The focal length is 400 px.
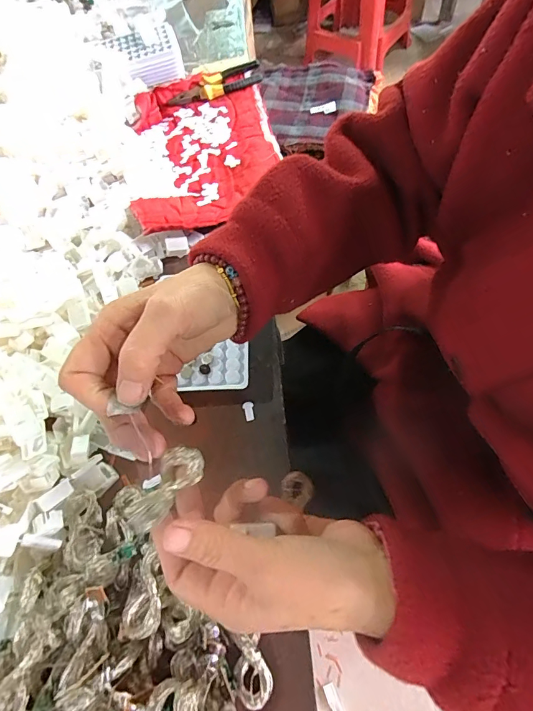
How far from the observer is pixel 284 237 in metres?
0.26

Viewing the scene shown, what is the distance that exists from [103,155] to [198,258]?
0.36 m

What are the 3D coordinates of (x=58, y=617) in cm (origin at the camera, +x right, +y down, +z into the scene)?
(-14.5, 18.1, 29.0)

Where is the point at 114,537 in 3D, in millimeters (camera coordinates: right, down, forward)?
(-118, 139, 319)

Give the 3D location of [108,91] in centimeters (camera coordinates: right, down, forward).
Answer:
(-21.8, -36.3, 51.7)

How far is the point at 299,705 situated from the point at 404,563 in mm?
148

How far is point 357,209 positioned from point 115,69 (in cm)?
47.6

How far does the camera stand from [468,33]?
0.788 feet

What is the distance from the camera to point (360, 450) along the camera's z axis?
1.430ft

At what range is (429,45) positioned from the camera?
69.72 inches

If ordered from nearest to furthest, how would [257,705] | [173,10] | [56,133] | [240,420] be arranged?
[257,705] < [240,420] < [56,133] < [173,10]

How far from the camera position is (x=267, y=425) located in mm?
363

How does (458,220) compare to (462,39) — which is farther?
(458,220)

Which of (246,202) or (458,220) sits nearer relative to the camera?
(246,202)

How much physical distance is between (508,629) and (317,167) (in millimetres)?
288

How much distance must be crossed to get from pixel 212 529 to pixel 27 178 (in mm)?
479

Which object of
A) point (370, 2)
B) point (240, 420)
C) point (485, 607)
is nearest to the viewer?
point (485, 607)

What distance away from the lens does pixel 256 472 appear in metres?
0.35

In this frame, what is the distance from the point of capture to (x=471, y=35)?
24.0cm

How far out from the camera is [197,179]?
496mm

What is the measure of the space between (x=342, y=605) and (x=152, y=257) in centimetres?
37.0

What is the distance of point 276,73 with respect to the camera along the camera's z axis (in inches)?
37.63

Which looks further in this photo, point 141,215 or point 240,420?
point 141,215
